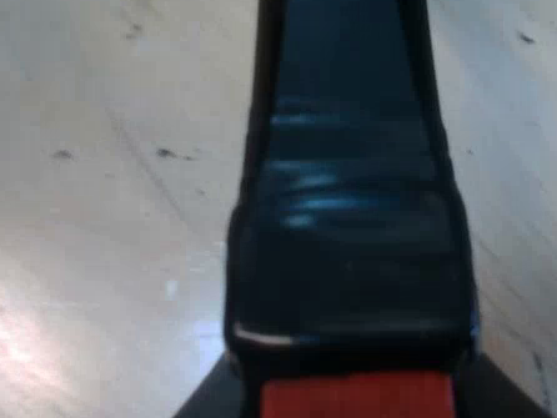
Operator: What distance is the black handle at (351, 131) from the camera at? Tell me briefly.
Robot: Roughly 8.6 cm.
Operator: From the camera, how far is point (91, 5)? Tell me briefly.
Robot: The camera is 22.6 cm from point (91, 5).
Operator: Give the depth of point (543, 206) relative to the camera. Tell me briefly.
Robot: I'd say 21.0 cm.
Operator: How far apart are the black handle at (351, 131) and point (5, 97) in real space, point to point? Tell me briefly.
Robot: About 16.1 cm.
Operator: Point (451, 136) — depth? Tell me briefly.
Robot: Close to 21.5 cm.
